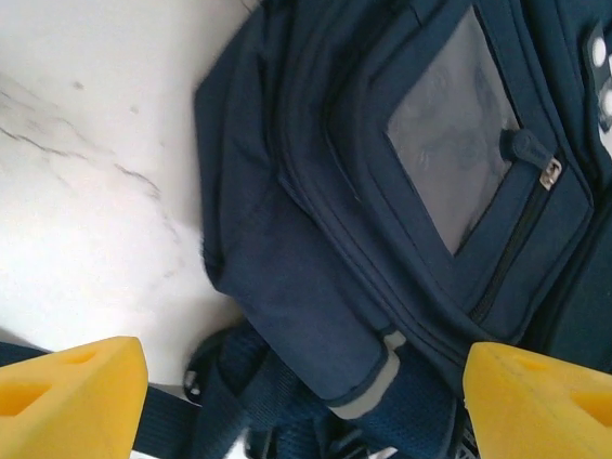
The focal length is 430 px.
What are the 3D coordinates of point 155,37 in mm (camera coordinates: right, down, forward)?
(-50, -64, 140)

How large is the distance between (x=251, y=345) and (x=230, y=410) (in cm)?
2.5

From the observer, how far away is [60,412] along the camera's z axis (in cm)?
6.2

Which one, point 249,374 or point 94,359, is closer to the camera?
point 94,359

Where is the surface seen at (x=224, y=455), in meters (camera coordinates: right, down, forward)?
(-0.030, 0.083, 0.155)

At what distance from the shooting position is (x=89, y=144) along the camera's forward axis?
0.14 meters

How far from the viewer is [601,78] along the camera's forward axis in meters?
0.24

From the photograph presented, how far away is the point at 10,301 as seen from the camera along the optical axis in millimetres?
131

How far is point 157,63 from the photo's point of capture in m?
0.14

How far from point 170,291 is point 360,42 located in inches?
4.50

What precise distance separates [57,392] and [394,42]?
5.40 inches

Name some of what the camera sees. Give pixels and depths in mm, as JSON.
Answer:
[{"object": "backpack", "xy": [390, 189], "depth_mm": 154}, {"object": "dark strap", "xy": [228, 406], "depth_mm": 156}]

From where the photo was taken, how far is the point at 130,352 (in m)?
0.09

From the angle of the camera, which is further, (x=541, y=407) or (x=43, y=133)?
(x=43, y=133)

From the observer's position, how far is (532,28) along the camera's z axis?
21.7cm

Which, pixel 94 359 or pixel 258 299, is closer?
pixel 94 359

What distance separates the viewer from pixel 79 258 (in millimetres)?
141

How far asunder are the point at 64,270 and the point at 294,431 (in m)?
0.12
